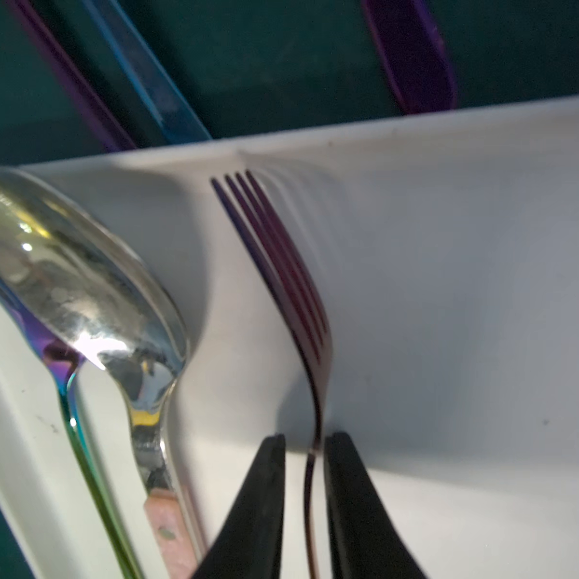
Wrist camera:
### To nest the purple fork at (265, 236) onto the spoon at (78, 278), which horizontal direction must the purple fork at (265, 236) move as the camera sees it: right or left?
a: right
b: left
b

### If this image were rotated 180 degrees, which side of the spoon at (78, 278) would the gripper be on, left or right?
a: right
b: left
b

